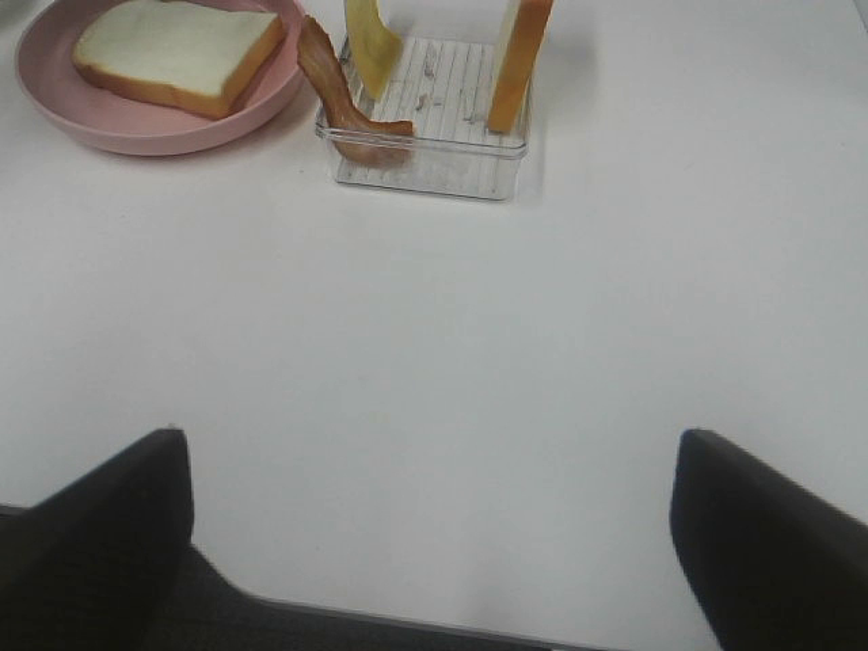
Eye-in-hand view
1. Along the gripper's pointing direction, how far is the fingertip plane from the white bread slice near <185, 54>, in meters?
Around 0.410 m
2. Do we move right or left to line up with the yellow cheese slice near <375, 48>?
Left
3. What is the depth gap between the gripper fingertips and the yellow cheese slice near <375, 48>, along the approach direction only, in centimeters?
Around 42.7 cm
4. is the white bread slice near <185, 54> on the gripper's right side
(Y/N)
N
